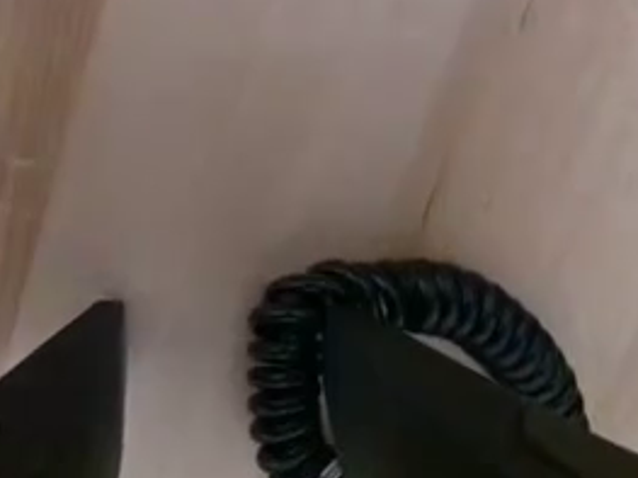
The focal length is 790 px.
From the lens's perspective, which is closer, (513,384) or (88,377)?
(88,377)

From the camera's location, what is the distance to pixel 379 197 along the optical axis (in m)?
0.099

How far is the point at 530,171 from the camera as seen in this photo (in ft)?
0.342

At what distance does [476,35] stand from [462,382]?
0.131 feet

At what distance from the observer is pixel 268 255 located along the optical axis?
97mm

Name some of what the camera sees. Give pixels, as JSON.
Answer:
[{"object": "black coiled band", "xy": [287, 372]}]

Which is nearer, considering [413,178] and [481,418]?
[481,418]

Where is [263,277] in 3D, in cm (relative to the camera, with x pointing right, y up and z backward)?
(-0.7, -0.5, -9.8)

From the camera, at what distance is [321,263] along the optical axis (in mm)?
99

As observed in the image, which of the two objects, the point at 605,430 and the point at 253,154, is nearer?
the point at 253,154

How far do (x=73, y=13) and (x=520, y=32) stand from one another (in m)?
0.052

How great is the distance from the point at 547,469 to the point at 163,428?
5.2 centimetres

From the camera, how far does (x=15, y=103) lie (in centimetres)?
8.2

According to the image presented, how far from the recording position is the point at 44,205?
0.287 feet

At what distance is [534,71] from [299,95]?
29 mm

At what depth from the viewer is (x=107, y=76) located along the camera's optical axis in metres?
0.084

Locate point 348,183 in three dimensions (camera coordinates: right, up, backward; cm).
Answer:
(0.3, 0.7, -9.7)

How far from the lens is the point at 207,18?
85 mm
